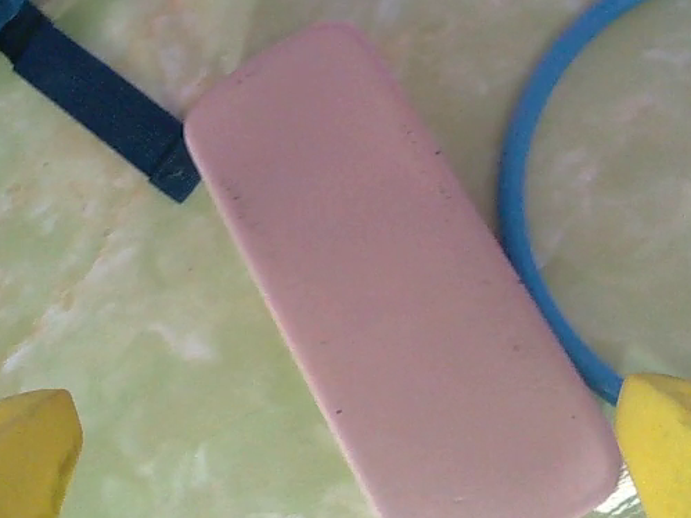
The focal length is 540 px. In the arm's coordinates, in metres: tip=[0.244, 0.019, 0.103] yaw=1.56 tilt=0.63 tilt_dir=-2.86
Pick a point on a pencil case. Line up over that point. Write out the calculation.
Pencil case: pixel (393, 335)
Where the gripper would land: (390, 361)
Gap right in the picture: about 0.001 m
Gap up in the picture: about 0.007 m
Picture right, in the arm's axes = (cos(yaw), sin(yaw)) = (cos(1.56), sin(1.56)) = (0.011, 1.000)
Picture up, in the arm's axes = (-sin(yaw), cos(yaw)) = (-1.000, 0.011)
Move = gap right * picture right + gap up * picture up = 0.001 * (0.011, 1.000) + 0.007 * (-1.000, 0.011) = (-0.007, 0.001) m
Goal = tip + move = (0.244, 0.019) + (-0.007, 0.001) = (0.237, 0.020) m
Length of the move = sqrt((-0.007)^2 + 0.001^2) = 0.007 m
Lined up already (within 0.02 m)? 0.007 < 0.02, so yes
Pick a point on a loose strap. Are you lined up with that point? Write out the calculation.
Loose strap: pixel (54, 58)
Where the gripper would land: (390, 361)
Gap right in the picture: about -0.137 m
Gap up in the picture: about 0.118 m
Picture right, in the arm's axes = (cos(yaw), sin(yaw)) = (cos(1.56), sin(1.56)) = (0.011, 1.000)
Picture up, in the arm's axes = (-sin(yaw), cos(yaw)) = (-1.000, 0.011)
Move = gap right * picture right + gap up * picture up = -0.137 * (0.011, 1.000) + 0.118 * (-1.000, 0.011) = (-0.120, -0.136) m
Goal = tip + move = (0.244, 0.019) + (-0.120, -0.136) = (0.124, -0.117) m
Length of the move = sqrt((-0.120)^2 + (-0.136)^2) = 0.181 m
Lined up (within 0.02 m)? 0.181 >= 0.02, so no
